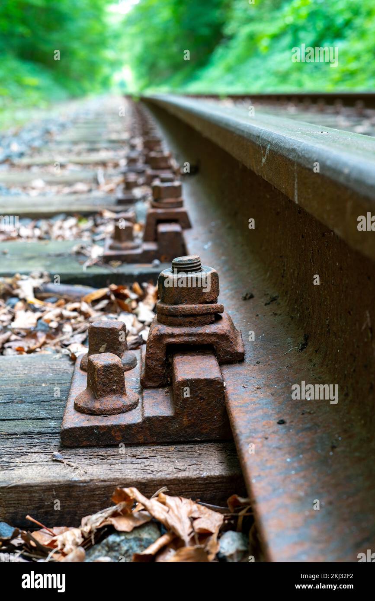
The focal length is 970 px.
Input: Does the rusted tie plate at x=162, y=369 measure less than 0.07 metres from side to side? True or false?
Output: false
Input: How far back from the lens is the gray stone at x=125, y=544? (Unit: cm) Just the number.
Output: 58.7
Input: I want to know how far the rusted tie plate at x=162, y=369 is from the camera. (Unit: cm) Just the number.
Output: 67.7
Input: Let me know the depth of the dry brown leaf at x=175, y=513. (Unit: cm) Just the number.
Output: 59.4
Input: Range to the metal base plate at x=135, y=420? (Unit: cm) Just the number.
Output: 64.3
